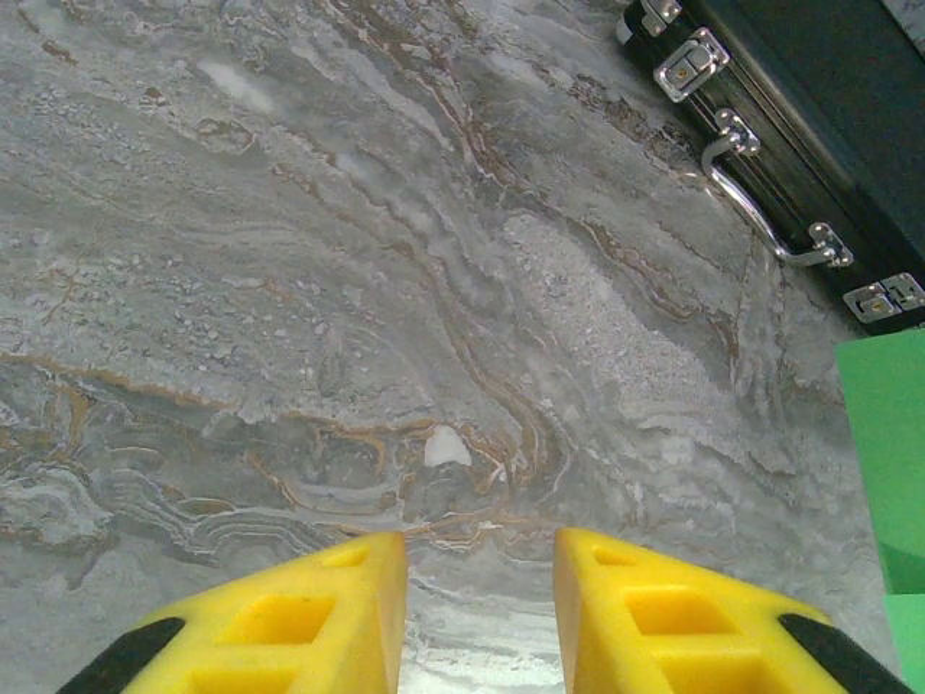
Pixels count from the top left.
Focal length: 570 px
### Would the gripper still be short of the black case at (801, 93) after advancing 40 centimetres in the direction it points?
No

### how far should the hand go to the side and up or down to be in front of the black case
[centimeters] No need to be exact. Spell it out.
Right by nineteen centimetres and up by six centimetres

